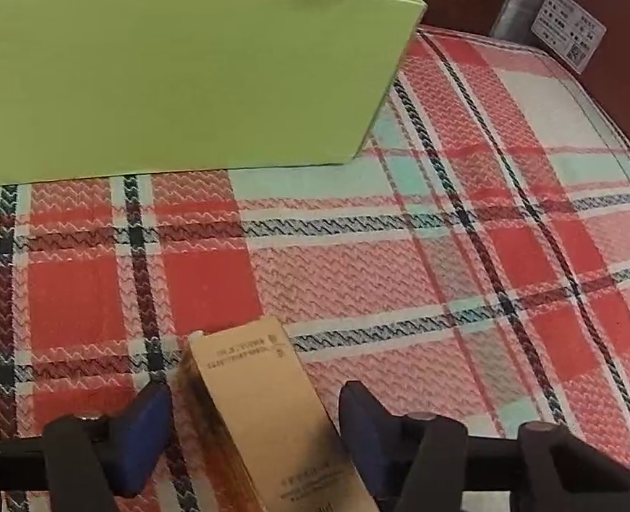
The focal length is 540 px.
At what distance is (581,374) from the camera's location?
220 mm

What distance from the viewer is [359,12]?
172mm

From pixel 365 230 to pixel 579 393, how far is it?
0.12 meters

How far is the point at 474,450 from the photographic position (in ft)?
0.30

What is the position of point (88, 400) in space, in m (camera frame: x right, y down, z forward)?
(-0.069, 0.045, 0.150)

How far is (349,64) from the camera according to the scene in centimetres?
19.2

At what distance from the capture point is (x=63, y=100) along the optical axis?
161 mm

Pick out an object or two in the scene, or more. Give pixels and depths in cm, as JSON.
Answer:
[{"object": "plaid tablecloth", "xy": [517, 280], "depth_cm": 24.2}, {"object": "slim gold carton", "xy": [264, 424], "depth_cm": 14.1}, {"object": "light green cardboard box", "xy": [61, 84], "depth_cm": 15.6}]

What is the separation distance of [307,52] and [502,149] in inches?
6.40

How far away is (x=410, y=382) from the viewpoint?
0.633 feet

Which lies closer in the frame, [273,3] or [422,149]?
[273,3]

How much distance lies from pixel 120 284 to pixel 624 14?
40.5 centimetres

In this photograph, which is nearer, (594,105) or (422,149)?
(422,149)

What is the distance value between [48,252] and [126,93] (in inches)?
2.47

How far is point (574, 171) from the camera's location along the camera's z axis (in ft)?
1.02

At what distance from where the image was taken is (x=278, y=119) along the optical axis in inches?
8.11

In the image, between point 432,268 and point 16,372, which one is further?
point 432,268

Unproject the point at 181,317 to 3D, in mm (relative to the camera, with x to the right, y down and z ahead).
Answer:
(-45, 21, 178)
